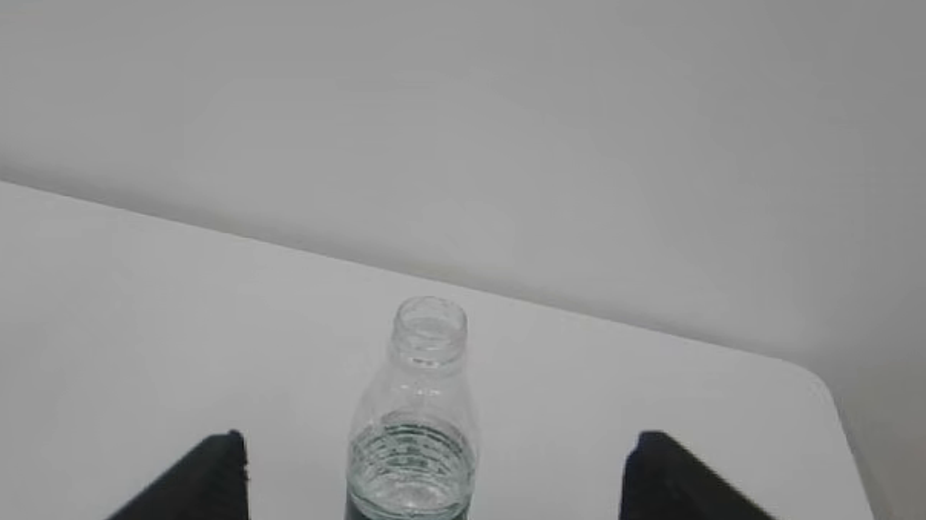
What is the depth gap between the gripper fingertips and the bottle at (413,431), along the approach direction only in inches? A rough figure will do.
7
